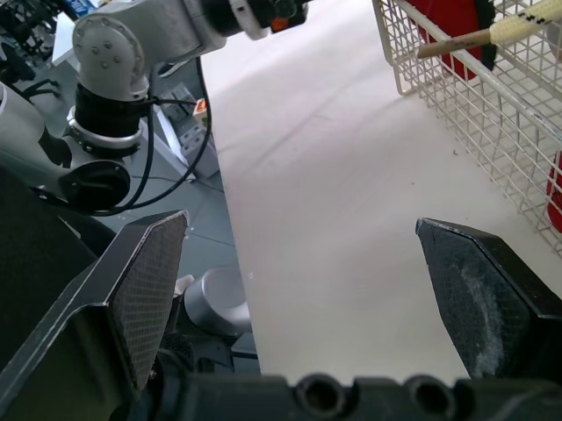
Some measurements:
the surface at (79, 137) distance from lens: 31.0 cm
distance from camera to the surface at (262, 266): 27.0 cm
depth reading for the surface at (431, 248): 9.5 cm
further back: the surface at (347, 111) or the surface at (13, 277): the surface at (347, 111)
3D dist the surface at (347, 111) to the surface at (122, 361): 29.2 cm
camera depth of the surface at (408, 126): 27.4 cm
